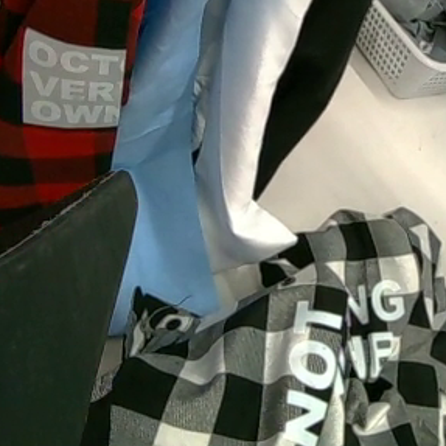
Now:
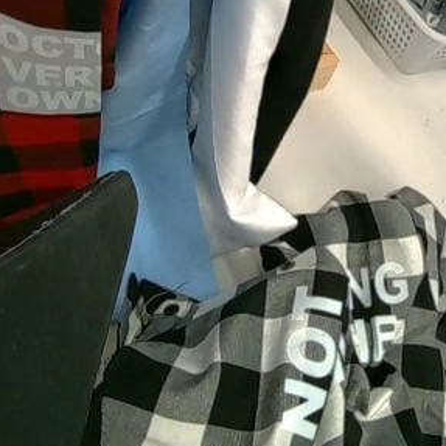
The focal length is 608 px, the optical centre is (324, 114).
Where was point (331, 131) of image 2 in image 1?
[328, 155]
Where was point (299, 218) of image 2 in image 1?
[298, 235]
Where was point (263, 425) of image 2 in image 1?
[266, 435]
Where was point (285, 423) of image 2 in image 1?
[287, 433]
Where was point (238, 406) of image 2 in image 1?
[242, 416]
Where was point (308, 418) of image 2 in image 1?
[309, 429]
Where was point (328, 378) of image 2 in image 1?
[329, 390]
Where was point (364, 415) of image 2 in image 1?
[362, 429]
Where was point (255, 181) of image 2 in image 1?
[256, 198]
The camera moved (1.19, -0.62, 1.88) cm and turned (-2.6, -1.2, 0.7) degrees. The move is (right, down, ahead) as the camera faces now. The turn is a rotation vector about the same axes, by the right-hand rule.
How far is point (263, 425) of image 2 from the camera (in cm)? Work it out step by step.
Match in image 1: (266, 435)
Lens distortion: small
Without the rotation = (266, 435) rotated by (2.6, 1.2, -0.7) degrees = (284, 401)
Disparity in y = 401 - 425 = -24 px
Pixels from centre = 401 - 114 = 287 px
Depth = (focal length * move down - pixels from centre * move ahead) / disparity = (608 * (-0.62) - 287 * 1.88) / (-24) = (-376.96 - 539.56) / (-24) = -916.52 / (-24) = 38.2 cm
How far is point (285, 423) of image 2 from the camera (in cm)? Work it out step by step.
Match in image 1: (287, 433)
Lens distortion: small
Without the rotation = (287, 433) rotated by (2.6, 1.2, -0.7) degrees = (304, 399)
Disparity in y = 399 - 423 = -24 px
Pixels from centre = 399 - 114 = 285 px
Depth = (focal length * move down - pixels from centre * move ahead) / disparity = (608 * (-0.62) - 285 * 1.88) / (-24) = (-376.96 - 535.8) / (-24) = -912.76 / (-24) = 38.0 cm
